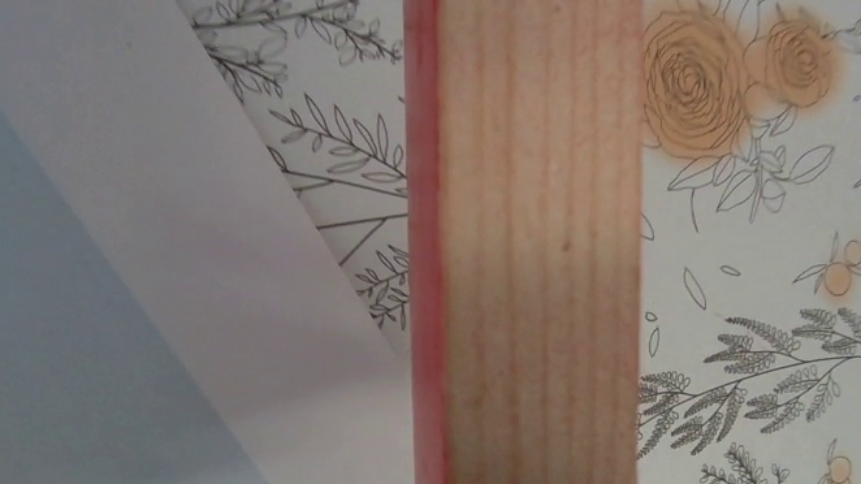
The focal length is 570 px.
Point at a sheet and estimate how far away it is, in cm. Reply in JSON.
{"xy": [94, 72], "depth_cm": 10.8}
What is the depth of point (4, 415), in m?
0.104
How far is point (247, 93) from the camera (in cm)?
11.8
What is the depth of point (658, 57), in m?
0.152
